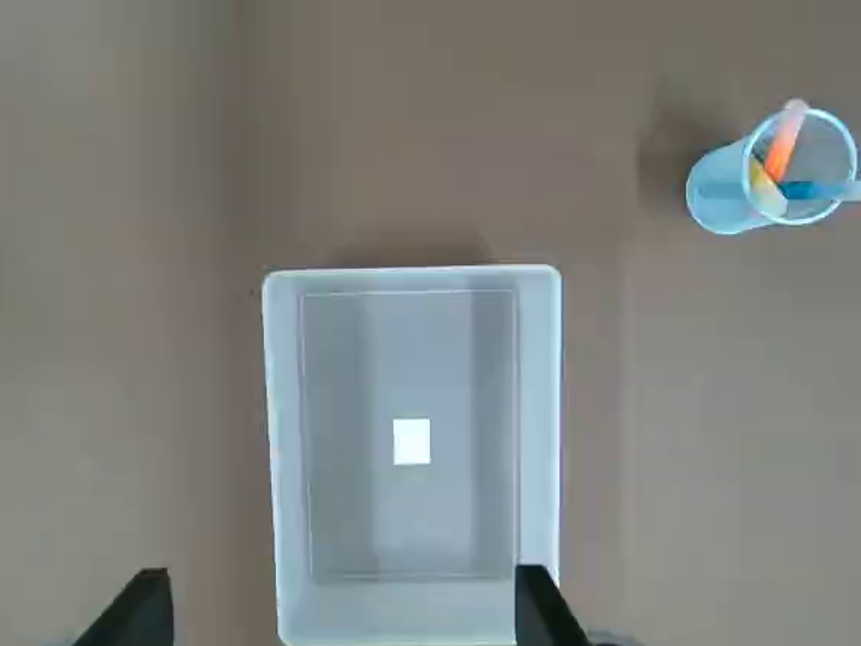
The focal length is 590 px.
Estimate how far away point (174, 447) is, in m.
0.584
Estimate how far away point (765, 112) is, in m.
0.539
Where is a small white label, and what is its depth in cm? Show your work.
Location: (412, 441)
Opposite edges: (411, 418), (411, 464)
Apparent size = 464 - 418 = 46 px
True size ≈ 4.5 cm
Distance from the camera = focal length × true size / apparent size = 590 × 4.5 / 46 = 57.7 cm
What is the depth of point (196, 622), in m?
0.602
